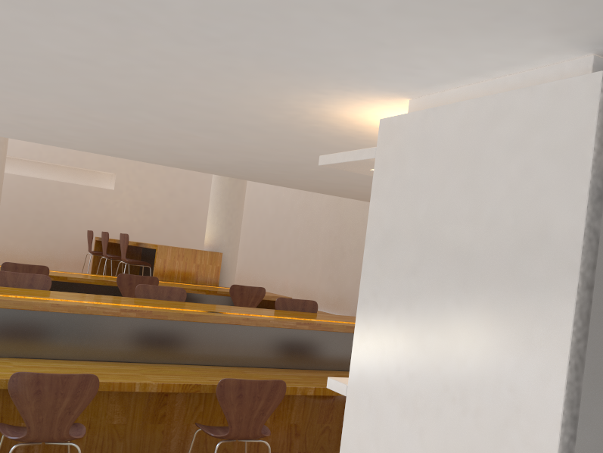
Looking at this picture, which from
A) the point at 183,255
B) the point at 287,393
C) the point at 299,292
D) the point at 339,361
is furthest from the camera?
the point at 299,292

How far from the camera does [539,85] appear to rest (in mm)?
695

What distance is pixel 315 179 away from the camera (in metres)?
1.93

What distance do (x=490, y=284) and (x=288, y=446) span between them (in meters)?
3.87

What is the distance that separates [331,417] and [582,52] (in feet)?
13.4

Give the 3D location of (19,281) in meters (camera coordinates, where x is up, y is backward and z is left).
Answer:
(-0.36, -4.38, 1.88)

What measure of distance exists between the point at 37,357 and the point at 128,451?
76cm

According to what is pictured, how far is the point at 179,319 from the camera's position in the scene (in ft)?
13.1

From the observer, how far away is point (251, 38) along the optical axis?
74 cm

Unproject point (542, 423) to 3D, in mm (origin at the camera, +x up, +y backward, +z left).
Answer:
(-185, -634, -225)

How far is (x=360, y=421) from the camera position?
0.88m

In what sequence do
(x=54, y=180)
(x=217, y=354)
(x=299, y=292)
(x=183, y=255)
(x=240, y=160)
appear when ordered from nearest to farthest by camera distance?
(x=240, y=160), (x=217, y=354), (x=183, y=255), (x=299, y=292), (x=54, y=180)

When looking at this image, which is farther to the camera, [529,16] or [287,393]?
[287,393]

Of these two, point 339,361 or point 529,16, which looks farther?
point 339,361

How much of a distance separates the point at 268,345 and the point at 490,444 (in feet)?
12.0

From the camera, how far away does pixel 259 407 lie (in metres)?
3.38

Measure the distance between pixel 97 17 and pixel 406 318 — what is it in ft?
1.63

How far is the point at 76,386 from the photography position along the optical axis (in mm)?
2928

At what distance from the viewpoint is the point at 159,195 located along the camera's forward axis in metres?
10.9

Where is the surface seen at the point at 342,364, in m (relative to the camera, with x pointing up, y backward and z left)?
(-0.94, -4.57, -0.28)

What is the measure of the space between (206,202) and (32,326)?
7767 millimetres

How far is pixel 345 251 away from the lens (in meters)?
8.59

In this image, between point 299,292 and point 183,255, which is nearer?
point 183,255
